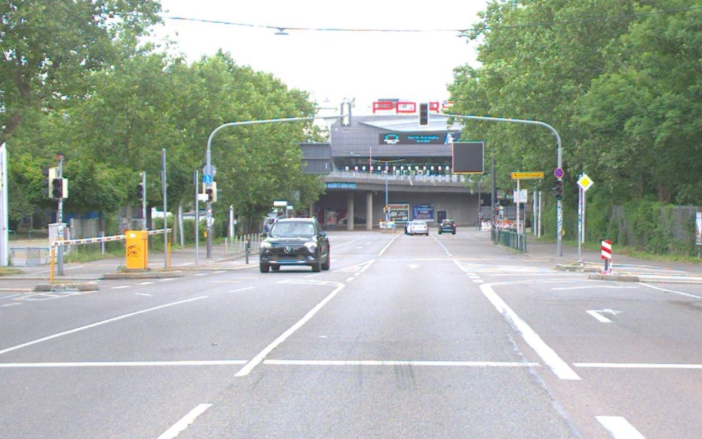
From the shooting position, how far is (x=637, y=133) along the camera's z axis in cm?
7632

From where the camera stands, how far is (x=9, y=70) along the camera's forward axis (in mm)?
61119

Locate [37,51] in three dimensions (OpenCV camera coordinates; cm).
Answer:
(-897, -478, 5819)

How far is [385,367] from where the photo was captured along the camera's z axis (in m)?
20.8

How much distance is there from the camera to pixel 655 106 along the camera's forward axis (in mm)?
74479

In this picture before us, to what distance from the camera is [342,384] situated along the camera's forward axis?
1898 centimetres

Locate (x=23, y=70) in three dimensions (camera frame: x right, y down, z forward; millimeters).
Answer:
(-9476, -4264, 58826)

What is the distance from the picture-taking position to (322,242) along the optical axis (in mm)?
61525

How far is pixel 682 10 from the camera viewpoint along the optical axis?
249 feet

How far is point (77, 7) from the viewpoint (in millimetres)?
57981

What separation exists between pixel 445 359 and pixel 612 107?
55833mm

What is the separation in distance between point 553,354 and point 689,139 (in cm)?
5607

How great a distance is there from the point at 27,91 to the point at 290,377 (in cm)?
4354

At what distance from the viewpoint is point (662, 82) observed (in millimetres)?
79455

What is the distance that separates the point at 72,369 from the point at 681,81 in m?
61.3

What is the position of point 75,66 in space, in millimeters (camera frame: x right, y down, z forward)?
(-8537, -4718, 62841)
